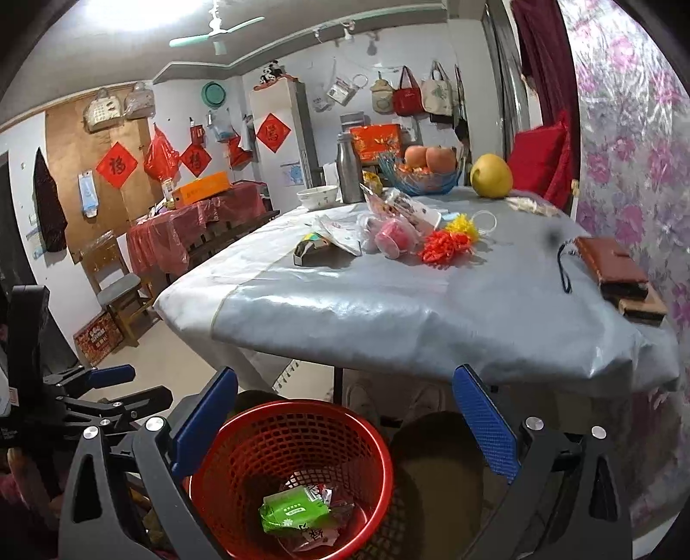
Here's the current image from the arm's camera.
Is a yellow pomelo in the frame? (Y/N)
Y
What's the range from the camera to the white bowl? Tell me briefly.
0.72 m from the camera.
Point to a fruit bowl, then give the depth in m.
425,179, 0.67 m
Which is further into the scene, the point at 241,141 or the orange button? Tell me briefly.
I can't see the orange button here.
